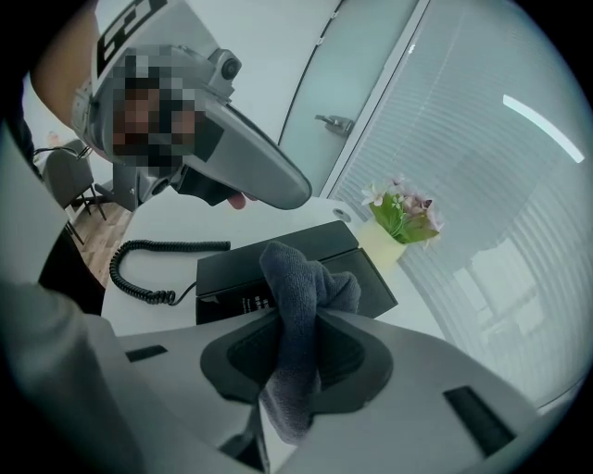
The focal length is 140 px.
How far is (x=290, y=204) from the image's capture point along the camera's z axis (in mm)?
85

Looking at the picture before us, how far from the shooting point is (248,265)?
5.59 inches

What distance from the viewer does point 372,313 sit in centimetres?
11.0

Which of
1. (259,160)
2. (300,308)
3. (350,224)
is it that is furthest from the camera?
(350,224)

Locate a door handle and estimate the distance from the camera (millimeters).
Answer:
(334, 121), 484 millimeters

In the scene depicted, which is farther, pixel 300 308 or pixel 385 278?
pixel 385 278

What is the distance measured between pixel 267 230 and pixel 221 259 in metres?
0.125

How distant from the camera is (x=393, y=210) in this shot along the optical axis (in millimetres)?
262

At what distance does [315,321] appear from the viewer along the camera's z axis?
9.2 centimetres

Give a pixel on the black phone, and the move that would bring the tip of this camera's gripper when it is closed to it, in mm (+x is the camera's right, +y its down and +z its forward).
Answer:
(372, 284), offset (82, -5, 20)

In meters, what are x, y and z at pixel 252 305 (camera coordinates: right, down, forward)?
(-0.041, 0.062, 0.117)

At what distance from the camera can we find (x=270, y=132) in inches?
43.70

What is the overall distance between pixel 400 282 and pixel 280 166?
1.252 ft

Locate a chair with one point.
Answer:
[65,176]

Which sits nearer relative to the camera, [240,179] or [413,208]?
[240,179]

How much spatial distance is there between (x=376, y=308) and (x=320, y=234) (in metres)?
0.099

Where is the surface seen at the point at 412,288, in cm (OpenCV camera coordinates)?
(30.7, 13.7, 29.8)

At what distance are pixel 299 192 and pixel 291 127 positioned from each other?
4.149 feet

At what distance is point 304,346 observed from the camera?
7.7 cm

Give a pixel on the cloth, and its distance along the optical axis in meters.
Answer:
(298, 302), 0.095 meters

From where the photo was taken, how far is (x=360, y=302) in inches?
4.63
